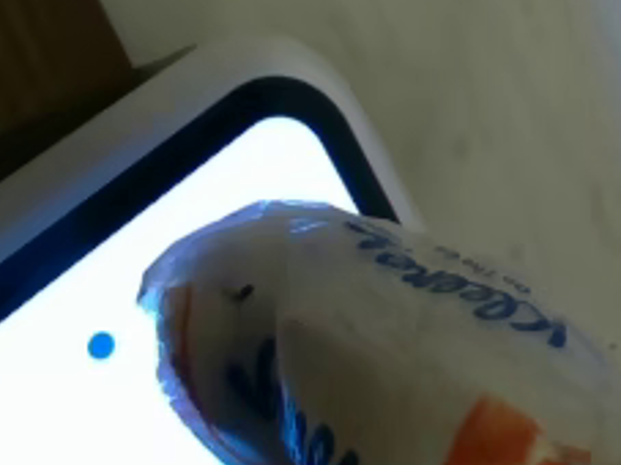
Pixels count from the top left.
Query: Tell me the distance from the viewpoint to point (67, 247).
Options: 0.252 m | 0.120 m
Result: 0.120 m
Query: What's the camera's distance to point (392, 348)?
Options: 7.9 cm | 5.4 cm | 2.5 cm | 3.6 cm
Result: 7.9 cm
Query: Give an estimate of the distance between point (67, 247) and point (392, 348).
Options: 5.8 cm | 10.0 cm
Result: 5.8 cm
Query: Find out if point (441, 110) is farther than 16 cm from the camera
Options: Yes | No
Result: Yes
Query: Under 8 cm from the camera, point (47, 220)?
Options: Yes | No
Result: No
